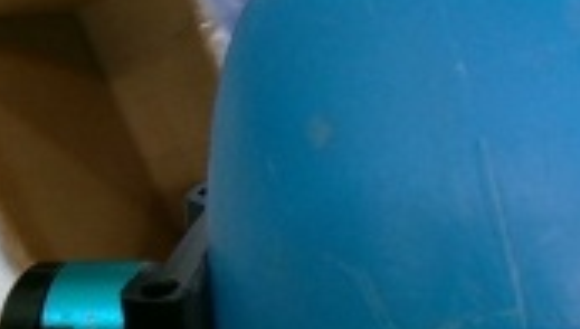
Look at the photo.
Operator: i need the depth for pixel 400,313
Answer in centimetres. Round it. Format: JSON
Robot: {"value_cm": 7}
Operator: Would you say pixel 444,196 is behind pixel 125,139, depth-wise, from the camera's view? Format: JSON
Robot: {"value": false}
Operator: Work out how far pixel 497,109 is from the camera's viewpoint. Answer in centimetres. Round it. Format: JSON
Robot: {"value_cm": 7}
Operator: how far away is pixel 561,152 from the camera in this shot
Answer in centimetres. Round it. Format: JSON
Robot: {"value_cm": 7}
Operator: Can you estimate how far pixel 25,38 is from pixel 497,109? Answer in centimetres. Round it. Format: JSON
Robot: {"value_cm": 31}
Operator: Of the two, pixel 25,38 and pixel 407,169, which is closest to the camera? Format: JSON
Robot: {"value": "pixel 407,169"}
